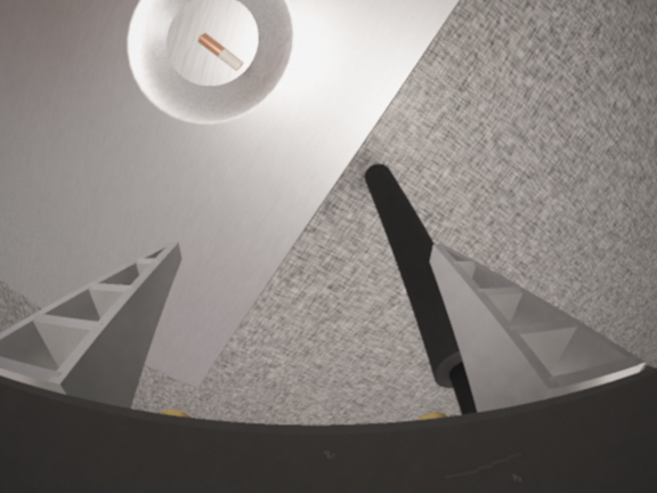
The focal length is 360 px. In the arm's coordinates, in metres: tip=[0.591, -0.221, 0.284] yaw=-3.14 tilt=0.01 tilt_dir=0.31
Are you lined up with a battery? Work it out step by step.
Battery: pixel (220, 51)
Going straight down, the gripper lands at: (309, 122)
Error right in the image ≈ -0.074 m
Error up in the image ≈ 0.066 m
Image right, in the arm's axes = (cos(yaw), sin(yaw)) = (cos(-3.14), sin(-3.14)) = (-1.000, -0.002)
Image up, in the arm's axes = (-sin(yaw), cos(yaw)) = (0.002, -1.000)
Move = error right · image right + error up · image up = -0.074 · (-1.000, -0.002) + 0.066 · (0.002, -1.000) = (0.074, -0.066) m
Target = tip + move = (0.591, -0.221) + (0.074, -0.066) = (0.665, -0.287) m
Distance to move = √(0.074² + (-0.066)²) = 0.099 m
Lined up (within 0.02 m)? 0.099 ≥ 0.02, so no
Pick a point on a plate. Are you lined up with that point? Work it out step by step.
Plate: pixel (227, 18)
Going straight down, the gripper lands at: (309, 122)
Error right in the image ≈ -0.070 m
Error up in the image ≈ 0.095 m
Image right, in the arm's axes = (cos(yaw), sin(yaw)) = (cos(-3.14), sin(-3.14)) = (-1.000, -0.002)
Image up, in the arm's axes = (-sin(yaw), cos(yaw)) = (0.002, -1.000)
Move = error right · image right + error up · image up = -0.070 · (-1.000, -0.002) + 0.095 · (0.002, -1.000) = (0.070, -0.095) m
Target = tip + move = (0.591, -0.221) + (0.070, -0.095) = (0.661, -0.316) m
Distance to move = √(0.070² + (-0.095)²) = 0.118 m
Lined up (within 0.02 m)? 0.118 ≥ 0.02, so no
